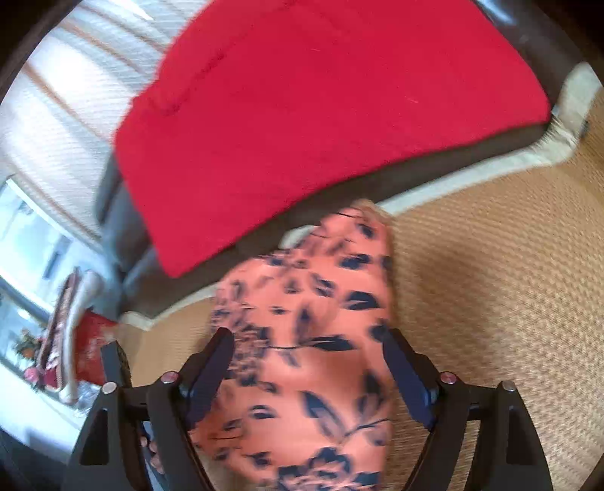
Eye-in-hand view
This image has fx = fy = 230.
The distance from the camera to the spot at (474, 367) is 6.5 inches.
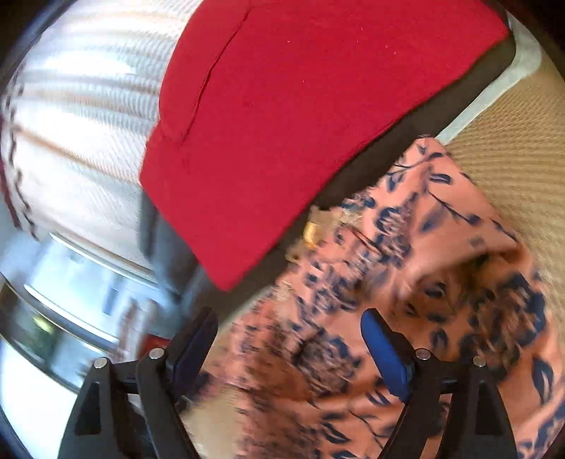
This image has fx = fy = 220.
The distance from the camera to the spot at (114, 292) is 42.6 inches.
